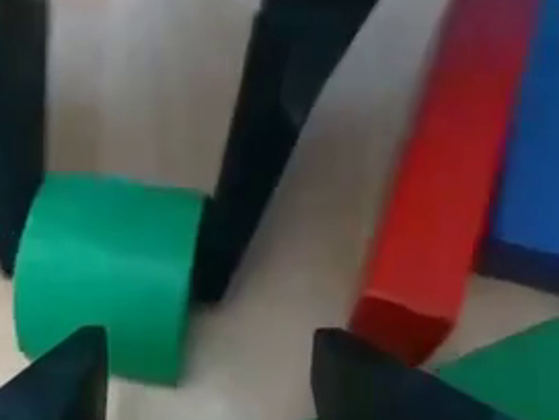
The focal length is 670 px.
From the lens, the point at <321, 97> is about 15cm away.
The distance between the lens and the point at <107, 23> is 16cm.
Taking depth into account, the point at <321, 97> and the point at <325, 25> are 5cm apart.
